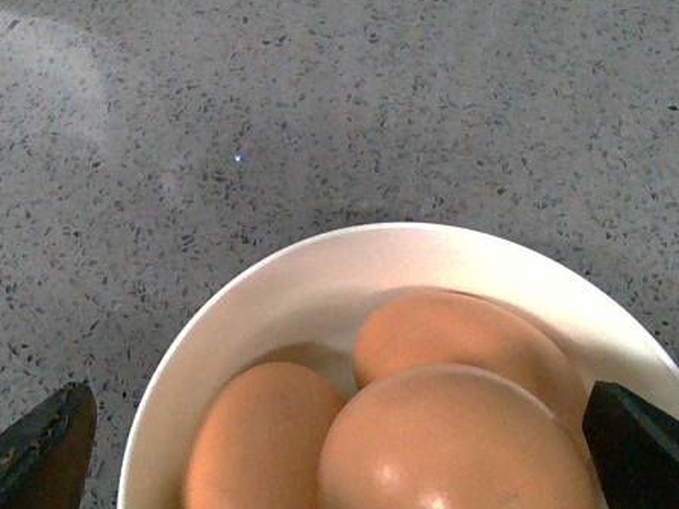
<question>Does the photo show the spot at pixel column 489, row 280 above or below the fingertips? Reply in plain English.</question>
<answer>In the photo, the spot at pixel column 489, row 280 is above the fingertips.</answer>
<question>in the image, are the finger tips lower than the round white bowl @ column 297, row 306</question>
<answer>Yes.</answer>
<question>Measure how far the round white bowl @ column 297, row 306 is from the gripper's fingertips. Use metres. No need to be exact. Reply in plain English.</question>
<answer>0.04 metres from the fingertips.</answer>
